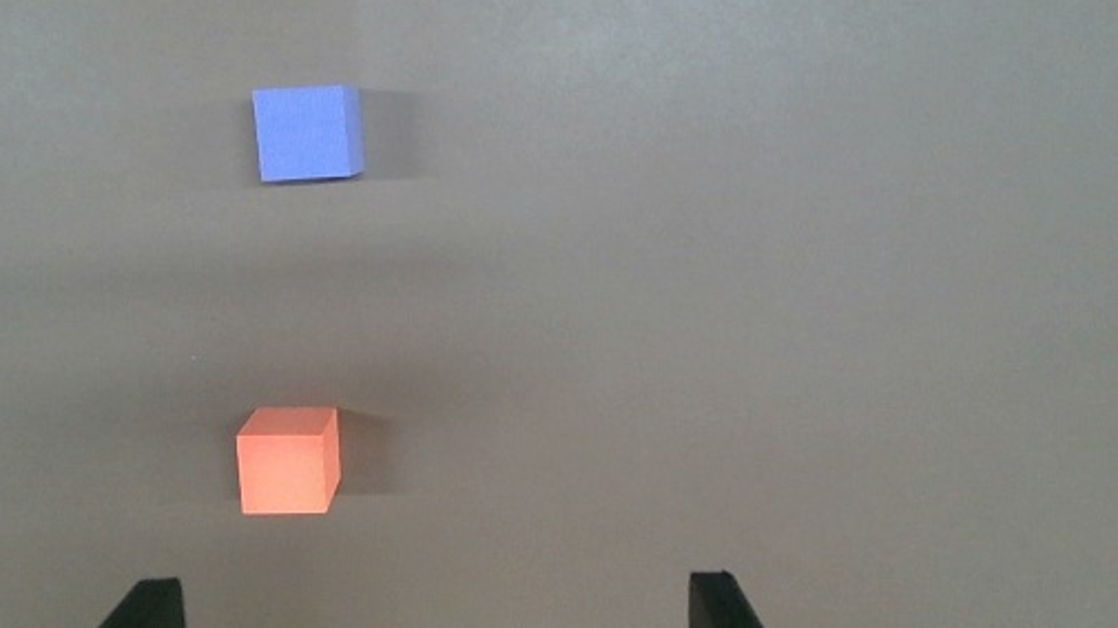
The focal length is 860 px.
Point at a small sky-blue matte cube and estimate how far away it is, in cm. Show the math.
Location: (308, 124)
Endpoints: (257, 136), (360, 130)
Size in the image = sqrt((360 - 257)**2 + (136 - 130)**2) = 103 px
Actual size ~ 6.8 cm
Distance = focal length * actual size / size in the image = 860 * 6.8 / 103 = 56.8 cm
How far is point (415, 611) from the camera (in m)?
0.696
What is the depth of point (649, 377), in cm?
65.4
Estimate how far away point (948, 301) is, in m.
0.639
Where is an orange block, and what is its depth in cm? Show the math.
Location: (291, 445)
Endpoints: (288, 407), (288, 511)
Size in the image = 511 - 407 = 104 px
Actual size ~ 7.6 cm
Distance = focal length * actual size / size in the image = 860 * 7.6 / 104 = 62.8 cm
